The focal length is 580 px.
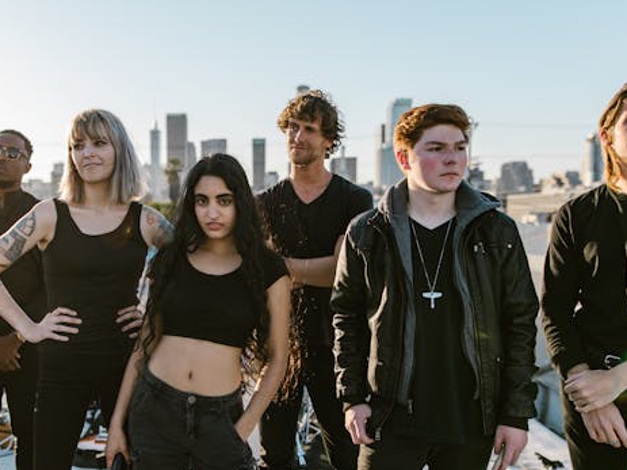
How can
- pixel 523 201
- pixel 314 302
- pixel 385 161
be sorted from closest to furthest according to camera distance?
pixel 314 302, pixel 523 201, pixel 385 161

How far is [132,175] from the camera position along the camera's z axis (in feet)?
8.25

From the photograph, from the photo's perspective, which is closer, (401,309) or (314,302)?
(401,309)

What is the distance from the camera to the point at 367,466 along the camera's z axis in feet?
7.19

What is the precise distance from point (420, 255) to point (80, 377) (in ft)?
4.82

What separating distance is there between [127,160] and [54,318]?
0.77 m

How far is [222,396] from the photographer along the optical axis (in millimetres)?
2159

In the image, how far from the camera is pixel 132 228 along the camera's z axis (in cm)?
242

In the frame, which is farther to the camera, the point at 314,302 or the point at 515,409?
the point at 314,302

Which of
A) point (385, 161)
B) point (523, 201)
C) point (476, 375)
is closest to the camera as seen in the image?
point (476, 375)

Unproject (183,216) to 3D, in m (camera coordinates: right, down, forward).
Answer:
(-0.53, -0.08, 2.31)

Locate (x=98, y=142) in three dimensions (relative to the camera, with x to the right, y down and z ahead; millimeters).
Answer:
(-936, -402, 2427)

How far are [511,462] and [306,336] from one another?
1.06 metres

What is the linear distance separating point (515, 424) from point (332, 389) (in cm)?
90

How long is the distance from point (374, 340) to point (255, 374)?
1.94 ft

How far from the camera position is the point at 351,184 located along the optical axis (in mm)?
3059

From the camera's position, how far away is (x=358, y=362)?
2.29 metres

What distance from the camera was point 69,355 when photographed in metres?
2.28

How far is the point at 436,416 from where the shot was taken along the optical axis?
7.03 feet

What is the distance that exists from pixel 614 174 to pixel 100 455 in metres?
3.78

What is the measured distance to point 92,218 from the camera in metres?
2.40

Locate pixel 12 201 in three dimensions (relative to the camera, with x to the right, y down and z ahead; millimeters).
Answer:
(-1688, -194, 3066)

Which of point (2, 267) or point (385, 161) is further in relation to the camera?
point (385, 161)
